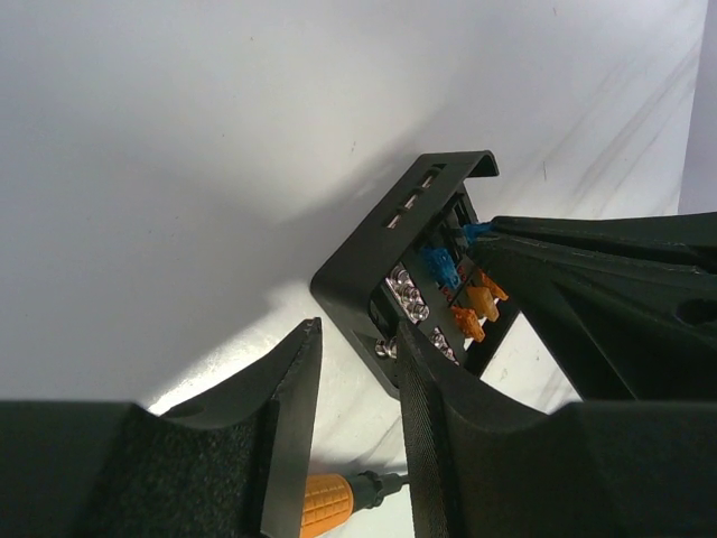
how far ahead of the gripper tips is the blue fuse near column 439, row 262 along its axis

1.1 inches.

does the gripper's pointing line pass within 2 inches of the blue fuse near column 439, row 262

Yes.

